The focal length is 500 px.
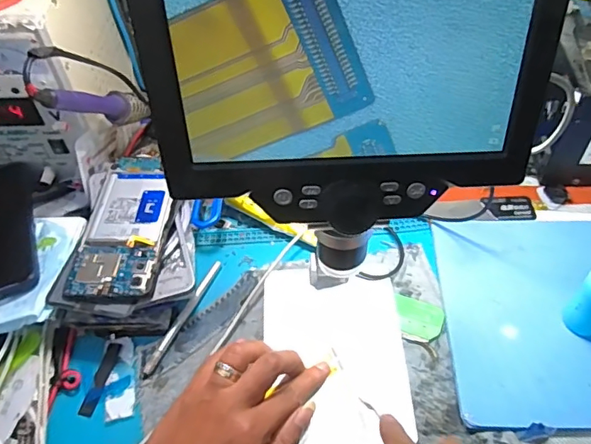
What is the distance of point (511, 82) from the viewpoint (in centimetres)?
22.3

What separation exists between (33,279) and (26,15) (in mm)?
222

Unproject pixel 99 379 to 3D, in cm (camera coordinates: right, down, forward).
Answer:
(-16.5, 13.3, 44.6)

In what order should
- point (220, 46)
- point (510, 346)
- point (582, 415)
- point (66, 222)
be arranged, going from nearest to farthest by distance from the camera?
point (220, 46), point (582, 415), point (510, 346), point (66, 222)

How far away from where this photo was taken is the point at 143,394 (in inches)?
17.23

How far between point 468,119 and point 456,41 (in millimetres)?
39

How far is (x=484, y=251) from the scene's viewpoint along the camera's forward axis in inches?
19.46

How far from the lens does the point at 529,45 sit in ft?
0.692

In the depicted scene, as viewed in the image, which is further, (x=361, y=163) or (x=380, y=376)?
(x=380, y=376)

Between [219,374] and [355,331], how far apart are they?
5.01 inches

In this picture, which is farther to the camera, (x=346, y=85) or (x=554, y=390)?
(x=554, y=390)

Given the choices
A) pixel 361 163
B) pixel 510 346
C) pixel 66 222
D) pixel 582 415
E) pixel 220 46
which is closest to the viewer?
pixel 220 46

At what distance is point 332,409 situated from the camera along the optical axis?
1.375ft

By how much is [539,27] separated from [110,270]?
0.378 meters

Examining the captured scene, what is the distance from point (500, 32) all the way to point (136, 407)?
0.391 meters

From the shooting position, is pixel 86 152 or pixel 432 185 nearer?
pixel 432 185

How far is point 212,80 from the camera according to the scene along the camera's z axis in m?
0.222

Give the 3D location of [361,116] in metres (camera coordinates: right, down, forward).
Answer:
(0.031, -0.050, 0.233)

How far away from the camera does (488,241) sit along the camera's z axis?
0.501 meters

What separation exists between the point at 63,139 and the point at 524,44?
0.452 metres

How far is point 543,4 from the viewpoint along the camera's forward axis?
0.658ft

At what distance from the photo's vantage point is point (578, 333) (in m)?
0.438

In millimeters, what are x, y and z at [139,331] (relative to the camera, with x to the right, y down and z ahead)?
(-141, 99, 473)
